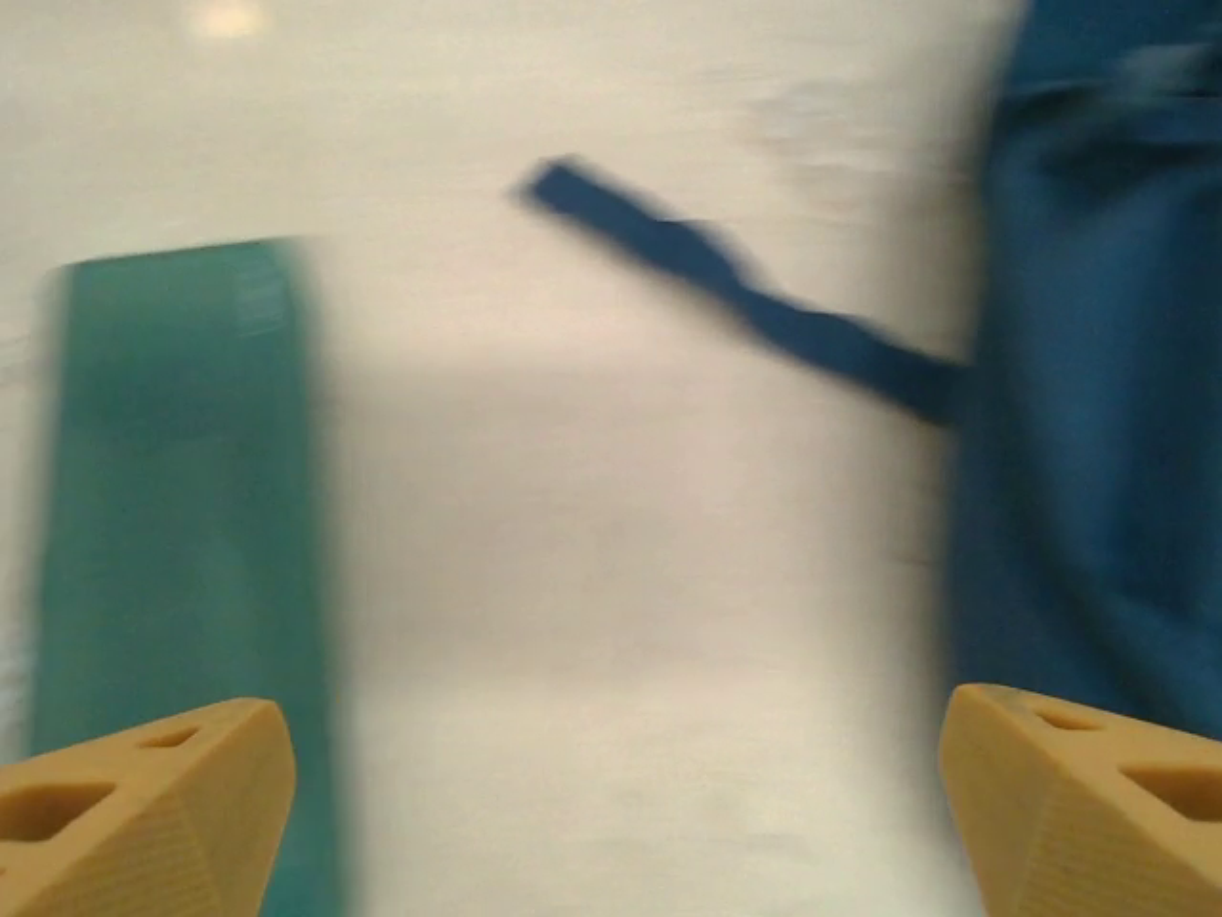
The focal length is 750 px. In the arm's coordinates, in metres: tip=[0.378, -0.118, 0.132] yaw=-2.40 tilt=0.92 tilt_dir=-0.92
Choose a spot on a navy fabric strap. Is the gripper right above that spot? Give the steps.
Navy fabric strap: pixel (829, 342)
Where the gripper would land: (569, 783)
Error right in the picture: about 0.087 m
Error up in the picture: about 0.143 m
Picture right, in the arm's axes = (cos(yaw), sin(yaw)) = (cos(-2.40), sin(-2.40)) = (-0.737, -0.675)
Picture up, in the arm's axes = (-sin(yaw), cos(yaw)) = (0.675, -0.737)
Move = error right * picture right + error up * picture up = 0.087 * (-0.737, -0.675) + 0.143 * (0.675, -0.737) = (0.032, -0.164) m
Target = tip + move = (0.378, -0.118) + (0.032, -0.164) = (0.410, -0.282) m
Distance to move = sqrt(0.032^2 + (-0.164)^2) = 0.167 m
Lined up (within 0.02 m)? 0.167 >= 0.02, so no
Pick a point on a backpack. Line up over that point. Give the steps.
Backpack: pixel (1083, 409)
Where the gripper would land: (569, 783)
Error right in the picture: about 0.133 m
Error up in the picture: about 0.091 m
Picture right, in the arm's axes = (cos(yaw), sin(yaw)) = (cos(-2.40), sin(-2.40)) = (-0.737, -0.675)
Picture up, in the arm's axes = (-sin(yaw), cos(yaw)) = (0.675, -0.737)
Move = error right * picture right + error up * picture up = 0.133 * (-0.737, -0.675) + 0.091 * (0.675, -0.737) = (-0.037, -0.157) m
Target = tip + move = (0.378, -0.118) + (-0.037, -0.157) = (0.341, -0.275) m
Distance to move = sqrt((-0.037)^2 + (-0.157)^2) = 0.161 m
Lined up already (within 0.02 m)? 0.161 >= 0.02, so no
